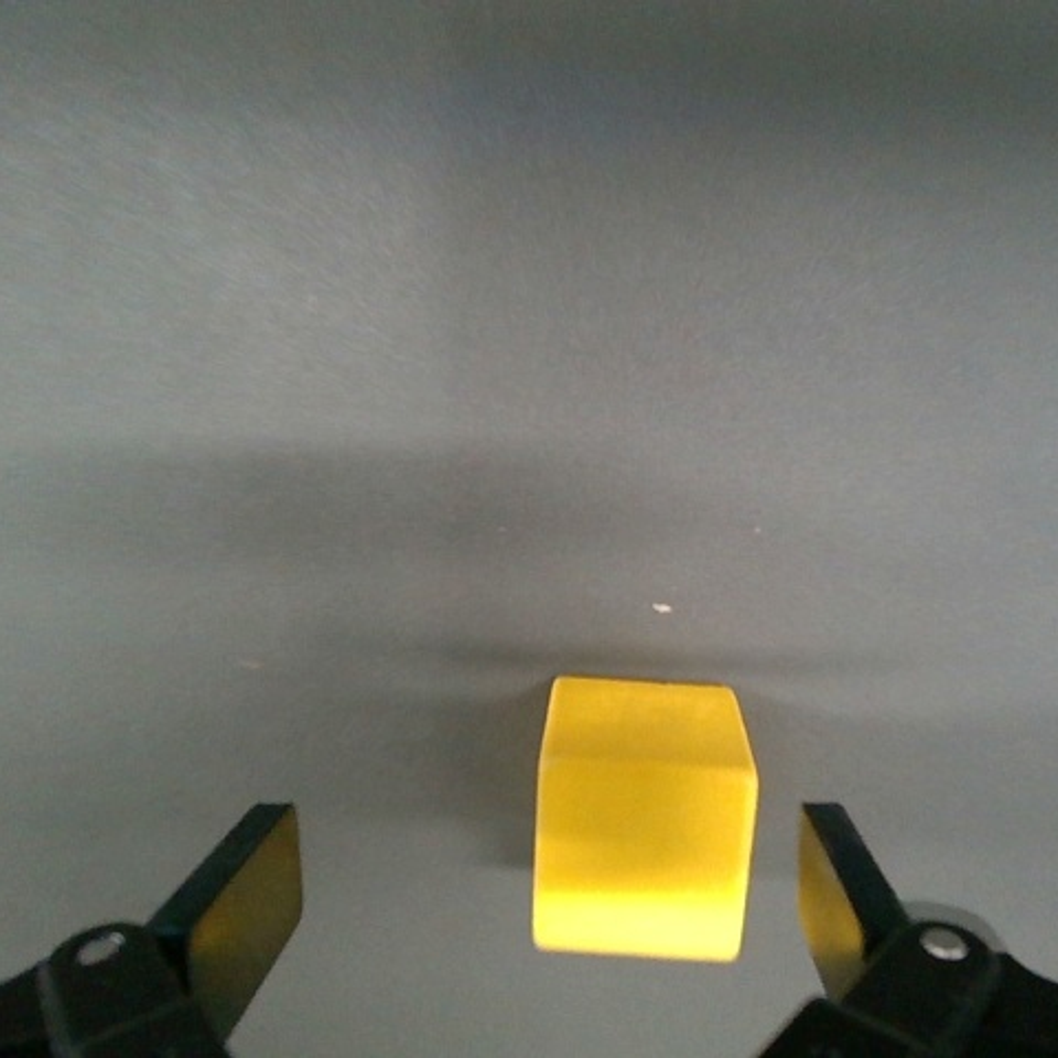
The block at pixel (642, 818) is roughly 5 centimeters across.
